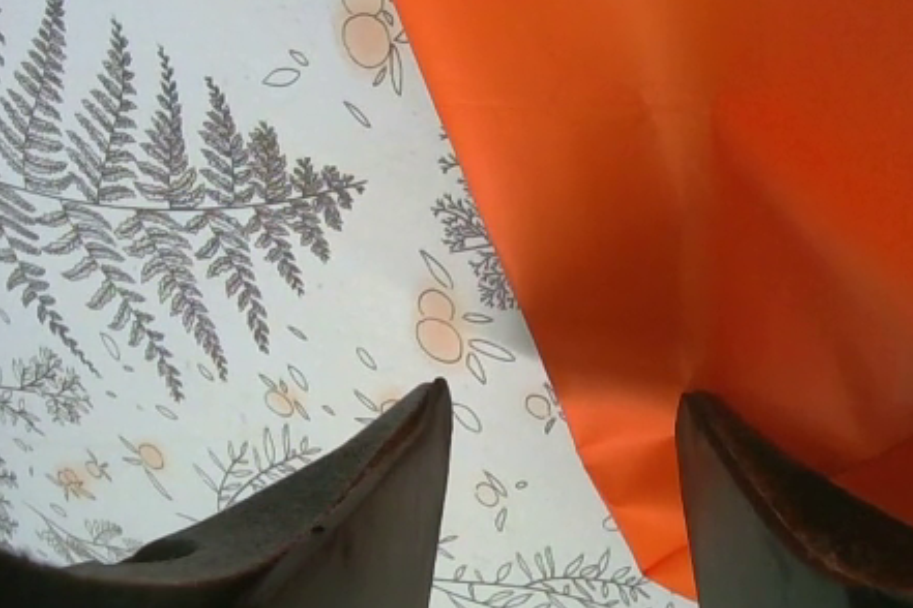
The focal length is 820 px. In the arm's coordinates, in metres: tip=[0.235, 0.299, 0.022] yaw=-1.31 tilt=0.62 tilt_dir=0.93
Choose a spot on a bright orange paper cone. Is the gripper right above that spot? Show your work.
Bright orange paper cone: at (818, 98)
Spot straight below the gripper: (573, 394)
Offset right in the picture: about 0.038 m
Offset up in the picture: about 0.058 m
Picture right, in the arm's axes = (cos(yaw), sin(yaw)) = (cos(-1.31), sin(-1.31)) = (0.258, -0.966)
Picture up, in the arm's axes = (-sin(yaw), cos(yaw)) = (0.966, 0.258)
Move = offset right * picture right + offset up * picture up = 0.038 * (0.258, -0.966) + 0.058 * (0.966, 0.258) = (0.066, -0.022) m
Target = tip + move = (0.235, 0.299) + (0.066, -0.022) = (0.301, 0.277) m
Length of the move = sqrt(0.066^2 + (-0.022)^2) = 0.070 m
Lined up (within 0.02 m)? 0.070 >= 0.02, so no
